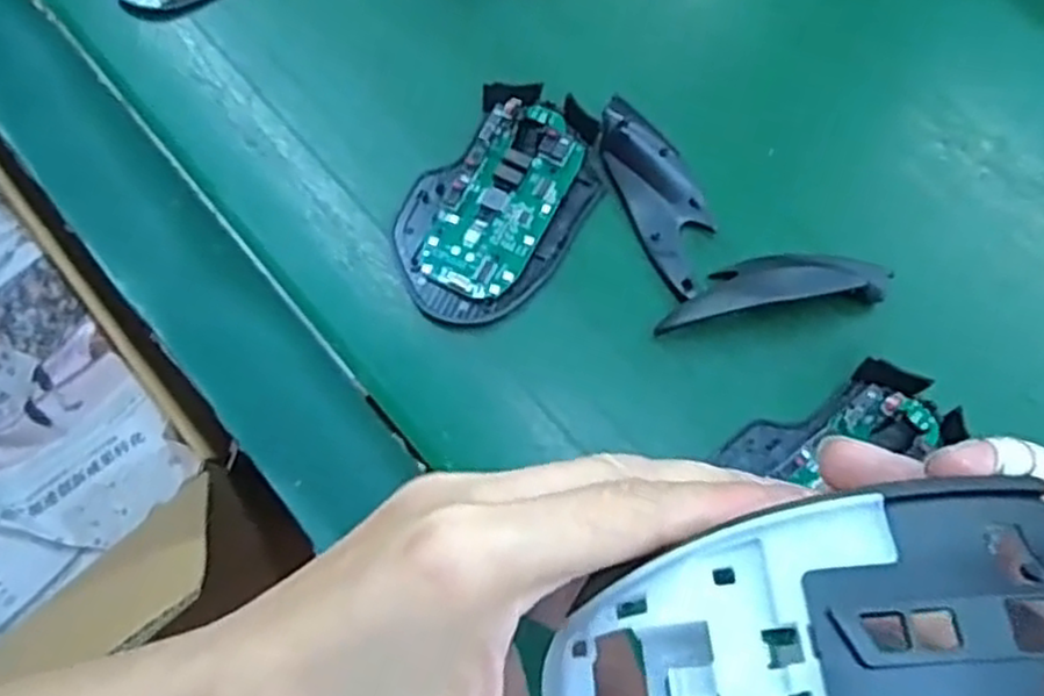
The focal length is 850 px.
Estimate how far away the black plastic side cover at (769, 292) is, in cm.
35.9
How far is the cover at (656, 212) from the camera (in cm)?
37.5
